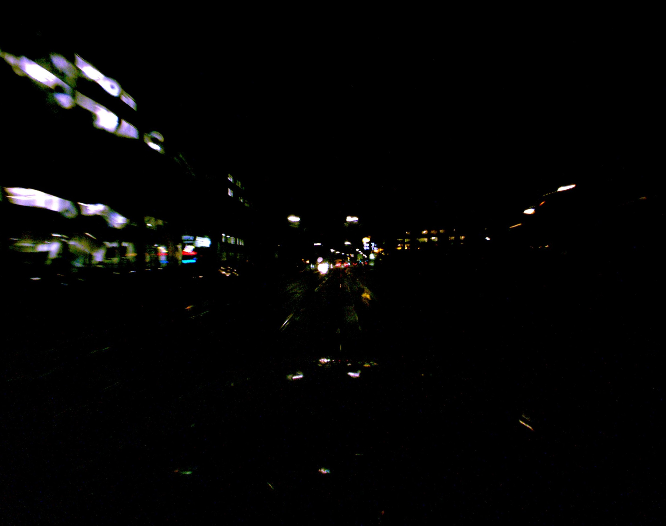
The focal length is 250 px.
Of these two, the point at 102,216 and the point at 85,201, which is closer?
the point at 85,201

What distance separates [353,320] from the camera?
697cm

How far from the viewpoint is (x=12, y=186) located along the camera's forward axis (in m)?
16.5

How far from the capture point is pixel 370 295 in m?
12.3

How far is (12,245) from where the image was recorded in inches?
649

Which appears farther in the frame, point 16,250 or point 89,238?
point 89,238

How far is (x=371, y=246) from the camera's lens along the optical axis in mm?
67433

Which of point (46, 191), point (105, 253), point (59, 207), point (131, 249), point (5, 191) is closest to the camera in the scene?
point (5, 191)

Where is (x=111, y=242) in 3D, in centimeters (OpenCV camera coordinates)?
(-2122, -178, 2338)

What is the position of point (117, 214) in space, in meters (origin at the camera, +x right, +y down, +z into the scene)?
(-21.50, -4.57, 24.34)

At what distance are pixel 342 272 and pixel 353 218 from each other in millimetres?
19586

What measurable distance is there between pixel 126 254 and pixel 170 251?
6.45 m

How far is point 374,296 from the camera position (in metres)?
11.7

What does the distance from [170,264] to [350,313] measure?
32.1m

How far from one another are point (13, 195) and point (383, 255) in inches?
1519

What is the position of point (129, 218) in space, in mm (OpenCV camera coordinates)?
(-21271, -4343, 25455)

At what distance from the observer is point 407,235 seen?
31067 millimetres

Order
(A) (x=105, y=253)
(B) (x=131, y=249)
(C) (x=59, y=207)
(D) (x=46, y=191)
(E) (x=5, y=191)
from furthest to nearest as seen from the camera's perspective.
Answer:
(B) (x=131, y=249), (A) (x=105, y=253), (C) (x=59, y=207), (D) (x=46, y=191), (E) (x=5, y=191)

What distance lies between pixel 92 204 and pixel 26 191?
444 centimetres

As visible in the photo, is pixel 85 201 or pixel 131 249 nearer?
pixel 85 201

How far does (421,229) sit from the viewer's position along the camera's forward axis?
29613 mm

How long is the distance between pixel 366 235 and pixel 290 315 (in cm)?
5433

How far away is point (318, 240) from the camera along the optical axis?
117ft
